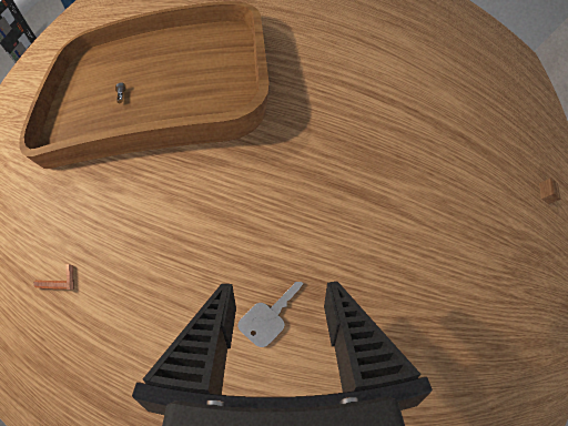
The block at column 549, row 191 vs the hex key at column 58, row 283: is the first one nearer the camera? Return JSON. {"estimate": false}
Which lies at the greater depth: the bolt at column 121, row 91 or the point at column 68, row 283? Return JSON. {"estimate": "bolt at column 121, row 91"}
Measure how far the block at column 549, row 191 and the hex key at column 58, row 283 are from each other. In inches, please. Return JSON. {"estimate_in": 23.1}
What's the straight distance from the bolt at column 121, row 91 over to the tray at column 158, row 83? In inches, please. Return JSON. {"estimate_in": 1.5}
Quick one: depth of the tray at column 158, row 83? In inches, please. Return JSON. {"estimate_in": 8.3}
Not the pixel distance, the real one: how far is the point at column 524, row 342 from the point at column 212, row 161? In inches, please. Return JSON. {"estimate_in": 15.9}
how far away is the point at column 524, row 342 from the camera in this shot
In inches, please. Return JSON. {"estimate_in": 7.3}
